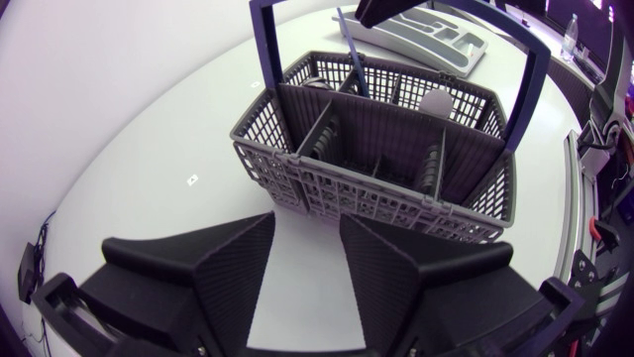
Question: Okay, the spot at 285,236 versus the spot at 261,111: which one's closer to the camera?
Answer: the spot at 261,111

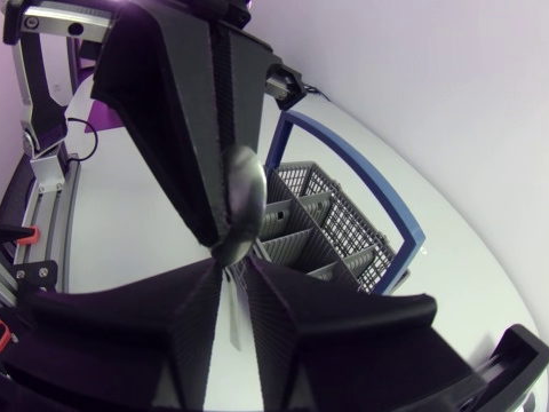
Question: Okay, the spot at 65,139 versus the spot at 374,41: which one's closer to the camera?
Answer: the spot at 65,139

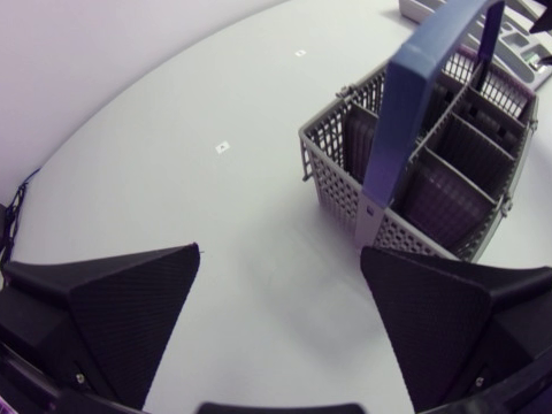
Question: Okay, the spot at 154,129 versus the spot at 232,309: which one's closer to the camera?
Answer: the spot at 232,309

